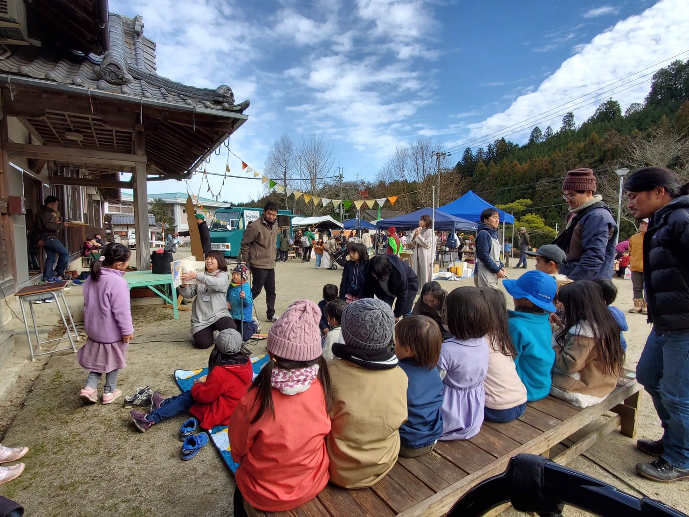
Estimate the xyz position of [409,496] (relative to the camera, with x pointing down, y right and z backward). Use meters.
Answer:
(0.97, 0.27, -1.42)

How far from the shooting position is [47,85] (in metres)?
3.75

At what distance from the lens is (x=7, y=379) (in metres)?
3.20

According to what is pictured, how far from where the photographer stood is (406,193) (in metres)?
28.1

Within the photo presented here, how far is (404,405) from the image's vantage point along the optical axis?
4.94ft

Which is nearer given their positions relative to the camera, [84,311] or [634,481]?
[634,481]

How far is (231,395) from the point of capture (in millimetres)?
2529

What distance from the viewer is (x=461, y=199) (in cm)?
1277

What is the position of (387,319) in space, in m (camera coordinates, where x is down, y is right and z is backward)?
(0.27, 0.19, -1.52)

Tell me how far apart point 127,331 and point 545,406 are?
3121mm

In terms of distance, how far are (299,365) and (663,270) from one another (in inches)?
79.8

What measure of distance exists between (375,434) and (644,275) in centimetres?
185

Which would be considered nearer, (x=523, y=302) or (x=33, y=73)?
(x=523, y=302)

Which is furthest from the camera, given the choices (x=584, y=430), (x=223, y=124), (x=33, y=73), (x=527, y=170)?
(x=527, y=170)

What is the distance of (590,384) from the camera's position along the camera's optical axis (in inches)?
85.0

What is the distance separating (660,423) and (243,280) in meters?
4.16

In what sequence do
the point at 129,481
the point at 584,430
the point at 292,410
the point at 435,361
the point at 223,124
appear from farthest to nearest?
the point at 223,124 > the point at 584,430 > the point at 129,481 > the point at 435,361 > the point at 292,410

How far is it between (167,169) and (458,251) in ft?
42.4

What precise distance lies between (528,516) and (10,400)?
3975mm

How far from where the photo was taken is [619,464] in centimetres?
228

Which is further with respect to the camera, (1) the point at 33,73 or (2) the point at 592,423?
(1) the point at 33,73

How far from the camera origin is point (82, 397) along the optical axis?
2832mm

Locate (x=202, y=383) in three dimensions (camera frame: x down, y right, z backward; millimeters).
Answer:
(920, -1050, -2561)
